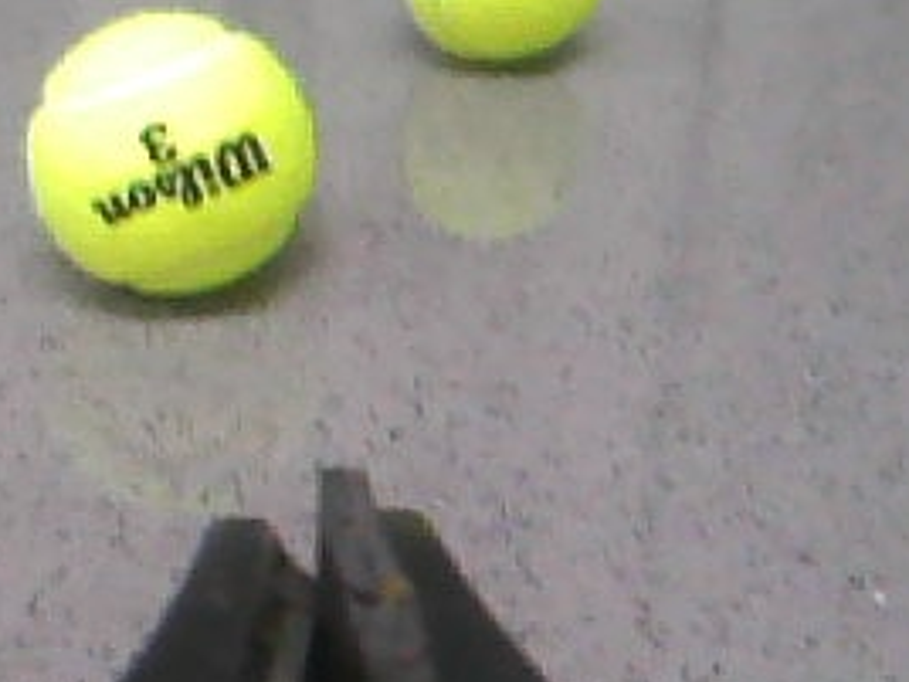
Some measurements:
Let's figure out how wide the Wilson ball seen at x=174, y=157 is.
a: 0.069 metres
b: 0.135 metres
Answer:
a: 0.069 metres
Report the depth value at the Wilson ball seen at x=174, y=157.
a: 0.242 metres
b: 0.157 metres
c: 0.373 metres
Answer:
c: 0.373 metres
